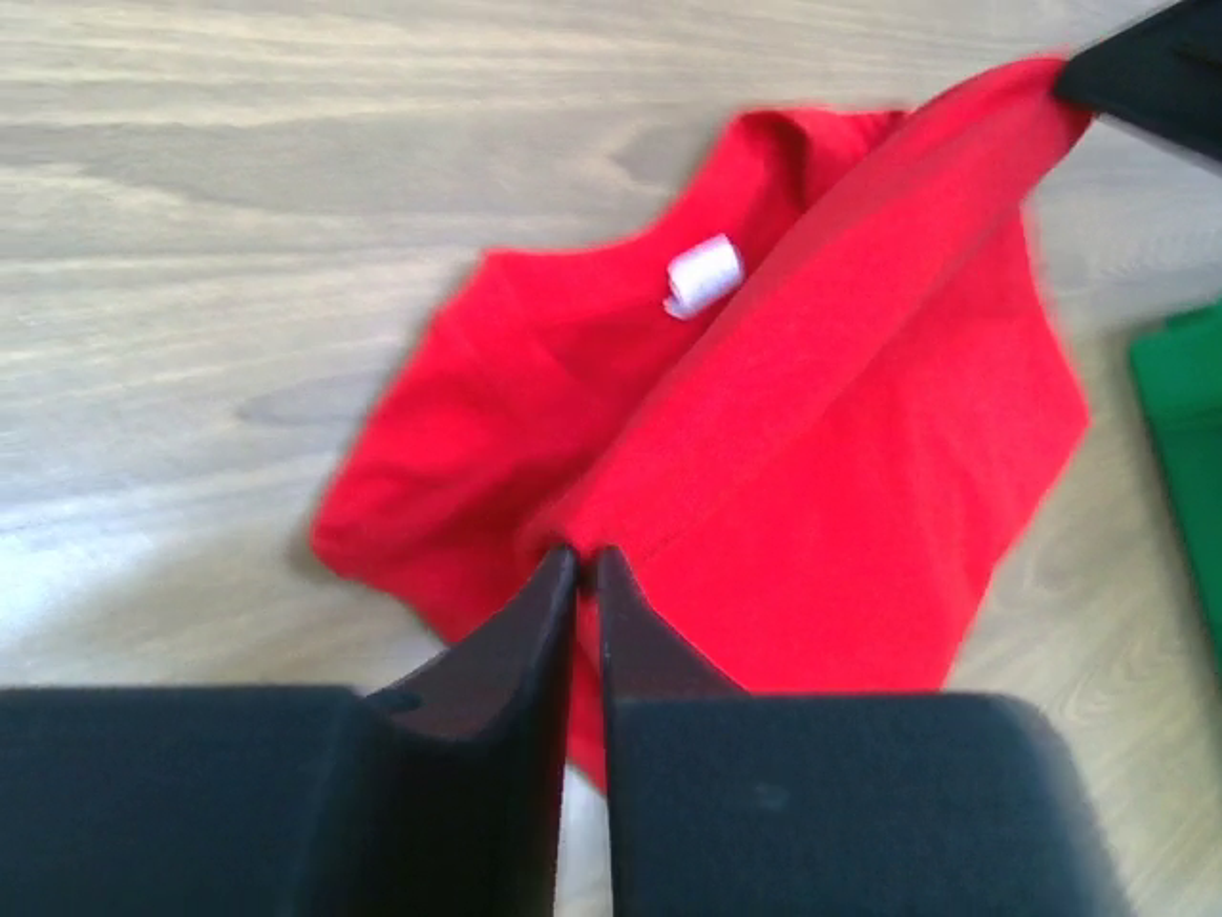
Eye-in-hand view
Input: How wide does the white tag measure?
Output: 2.0 centimetres
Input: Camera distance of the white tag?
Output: 26.2 centimetres
